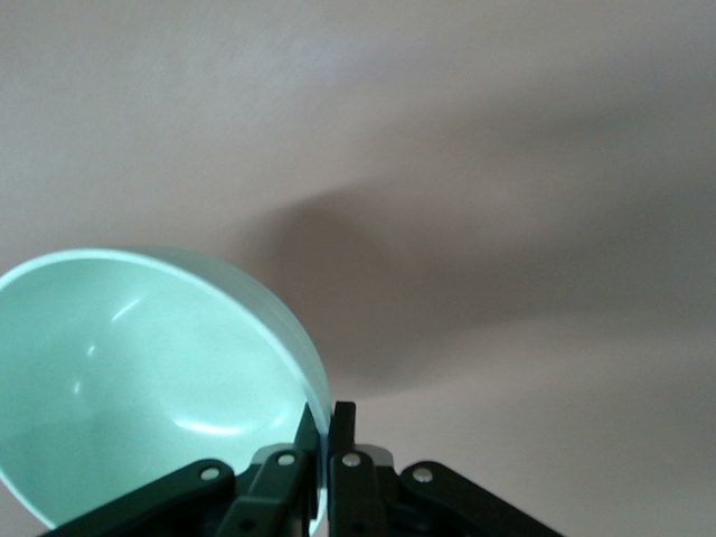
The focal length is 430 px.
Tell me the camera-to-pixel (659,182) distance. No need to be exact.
Somewhere near 9 inches.

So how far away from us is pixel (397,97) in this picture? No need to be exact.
Somewhere near 9 inches.

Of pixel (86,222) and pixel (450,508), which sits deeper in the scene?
Pixel (86,222) is deeper.

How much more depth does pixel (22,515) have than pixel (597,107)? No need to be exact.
Pixel (22,515) is farther by 5 inches.

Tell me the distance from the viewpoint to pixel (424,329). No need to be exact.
Somewhere near 10 inches.

